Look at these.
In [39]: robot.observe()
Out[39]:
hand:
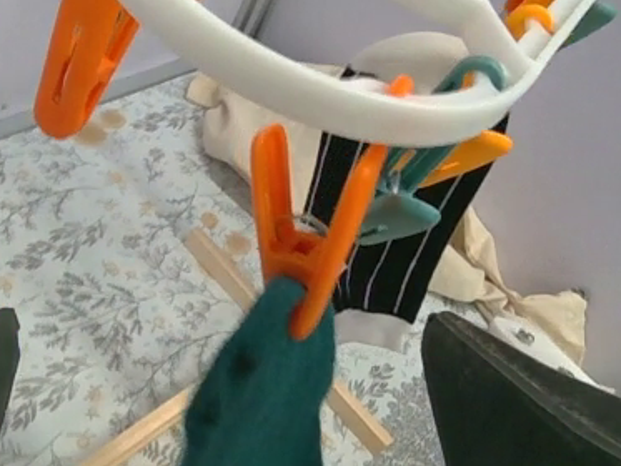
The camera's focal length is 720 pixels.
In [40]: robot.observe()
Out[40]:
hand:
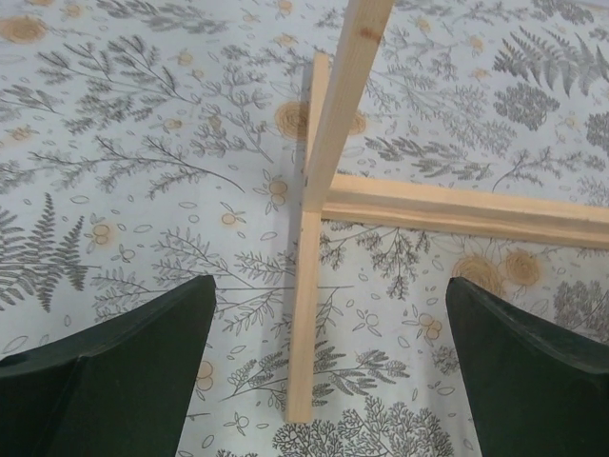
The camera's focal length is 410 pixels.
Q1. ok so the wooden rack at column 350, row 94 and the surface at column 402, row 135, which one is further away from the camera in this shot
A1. the surface at column 402, row 135

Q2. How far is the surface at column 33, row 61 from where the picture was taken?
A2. 0.318 metres

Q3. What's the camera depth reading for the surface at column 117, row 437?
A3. 0.087 metres

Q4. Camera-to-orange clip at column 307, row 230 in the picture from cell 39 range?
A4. 0.182 metres

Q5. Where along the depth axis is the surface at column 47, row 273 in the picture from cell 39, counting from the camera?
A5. 0.619 metres

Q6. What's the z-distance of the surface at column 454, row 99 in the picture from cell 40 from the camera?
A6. 0.359 metres

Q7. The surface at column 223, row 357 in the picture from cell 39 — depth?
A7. 0.187 metres

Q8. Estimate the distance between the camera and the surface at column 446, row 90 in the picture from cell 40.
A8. 0.363 metres

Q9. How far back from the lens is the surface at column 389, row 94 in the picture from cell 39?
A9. 0.151 metres

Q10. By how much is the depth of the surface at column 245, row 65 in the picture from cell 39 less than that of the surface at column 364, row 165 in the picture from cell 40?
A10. 0.167 metres

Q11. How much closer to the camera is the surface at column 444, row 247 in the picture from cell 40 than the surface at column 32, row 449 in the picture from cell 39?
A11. 0.229 metres

